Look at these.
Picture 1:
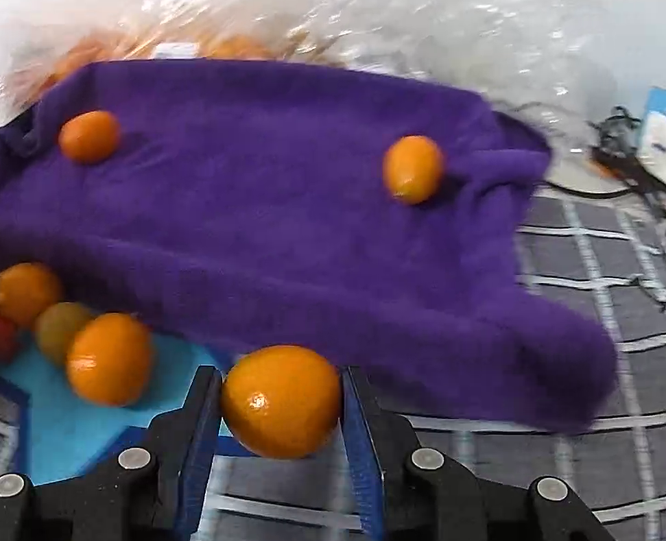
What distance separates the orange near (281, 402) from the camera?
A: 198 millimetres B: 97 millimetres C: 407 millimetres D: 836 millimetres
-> B: 97 millimetres
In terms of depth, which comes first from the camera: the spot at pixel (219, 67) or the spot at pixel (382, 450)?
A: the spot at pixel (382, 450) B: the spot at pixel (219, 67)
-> A: the spot at pixel (382, 450)
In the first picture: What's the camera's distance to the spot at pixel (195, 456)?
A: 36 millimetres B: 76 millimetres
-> B: 76 millimetres
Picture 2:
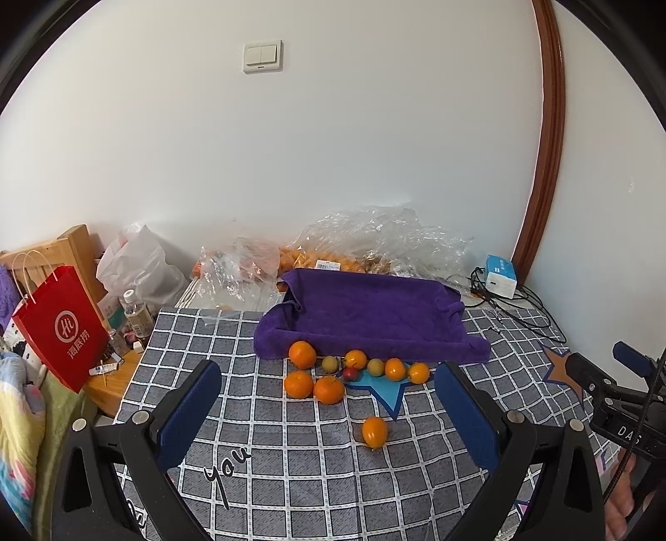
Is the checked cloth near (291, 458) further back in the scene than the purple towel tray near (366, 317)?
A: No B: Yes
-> A: No
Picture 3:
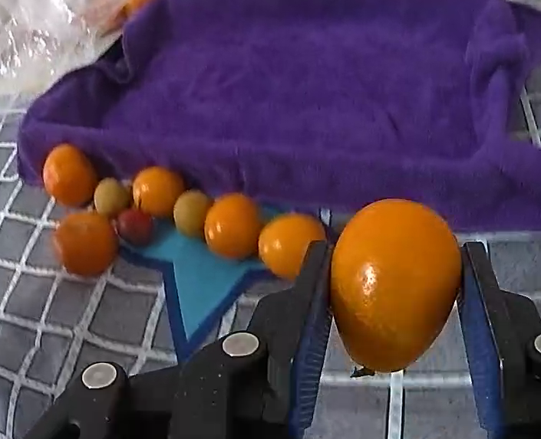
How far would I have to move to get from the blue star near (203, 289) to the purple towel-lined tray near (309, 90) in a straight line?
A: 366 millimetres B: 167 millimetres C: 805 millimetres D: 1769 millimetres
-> B: 167 millimetres
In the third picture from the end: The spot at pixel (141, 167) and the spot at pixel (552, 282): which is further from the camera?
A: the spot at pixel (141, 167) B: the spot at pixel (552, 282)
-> A: the spot at pixel (141, 167)
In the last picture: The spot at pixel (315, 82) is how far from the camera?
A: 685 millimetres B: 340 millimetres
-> B: 340 millimetres
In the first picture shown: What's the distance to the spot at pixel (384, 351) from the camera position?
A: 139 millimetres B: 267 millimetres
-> A: 139 millimetres
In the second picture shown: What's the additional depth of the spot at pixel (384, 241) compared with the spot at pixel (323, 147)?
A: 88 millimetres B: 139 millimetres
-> A: 88 millimetres
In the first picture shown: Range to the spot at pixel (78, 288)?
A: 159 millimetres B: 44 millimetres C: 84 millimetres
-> A: 159 millimetres
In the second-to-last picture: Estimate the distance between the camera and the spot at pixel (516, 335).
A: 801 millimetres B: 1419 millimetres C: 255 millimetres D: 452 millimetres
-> D: 452 millimetres
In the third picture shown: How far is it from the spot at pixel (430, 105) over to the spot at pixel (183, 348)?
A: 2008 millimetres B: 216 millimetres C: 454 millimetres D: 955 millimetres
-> B: 216 millimetres
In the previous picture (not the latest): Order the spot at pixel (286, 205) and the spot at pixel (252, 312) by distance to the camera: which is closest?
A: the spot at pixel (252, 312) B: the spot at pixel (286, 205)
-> A: the spot at pixel (252, 312)
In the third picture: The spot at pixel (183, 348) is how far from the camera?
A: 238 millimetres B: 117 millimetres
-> A: 238 millimetres
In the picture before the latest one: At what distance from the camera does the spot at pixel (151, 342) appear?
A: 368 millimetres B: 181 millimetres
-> A: 368 millimetres
